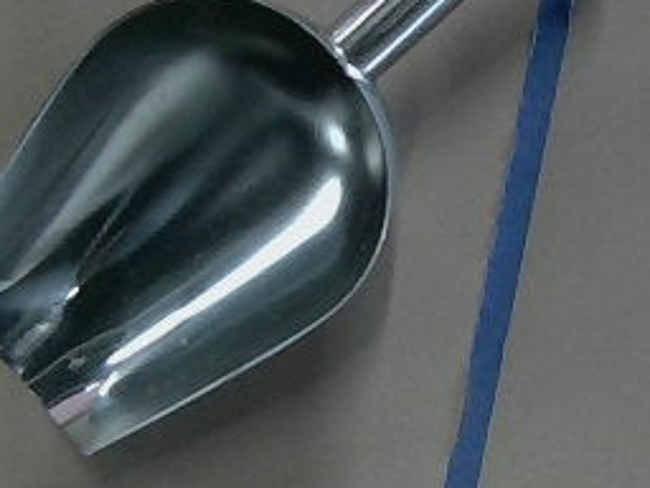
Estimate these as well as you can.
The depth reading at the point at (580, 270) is 13.6 in.
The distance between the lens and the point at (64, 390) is 14.0 in.
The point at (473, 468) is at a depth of 14.0 in.
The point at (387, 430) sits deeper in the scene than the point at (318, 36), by 2.0 in.
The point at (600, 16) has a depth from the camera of 13.4 in.
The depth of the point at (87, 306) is 13.8 in.
